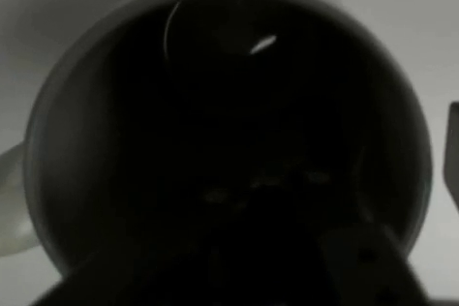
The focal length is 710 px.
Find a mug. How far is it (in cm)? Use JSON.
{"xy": [151, 140], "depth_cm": 22.1}
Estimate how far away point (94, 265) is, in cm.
10.2
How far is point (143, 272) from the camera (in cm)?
10.0
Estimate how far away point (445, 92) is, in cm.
26.7
